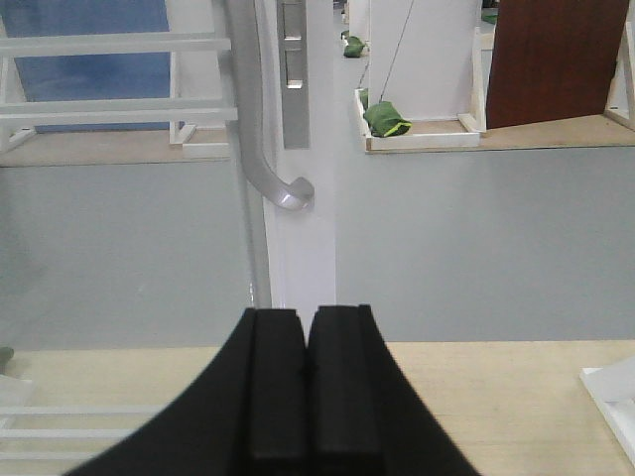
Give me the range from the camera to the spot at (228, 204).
52.7 centimeters.
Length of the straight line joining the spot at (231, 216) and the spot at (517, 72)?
282.8 centimeters.
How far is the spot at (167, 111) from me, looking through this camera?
48.5 centimeters.
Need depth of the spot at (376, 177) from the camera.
248.8 centimeters.
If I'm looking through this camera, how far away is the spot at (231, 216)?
53.4 centimeters.
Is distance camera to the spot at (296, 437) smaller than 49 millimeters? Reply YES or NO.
NO.
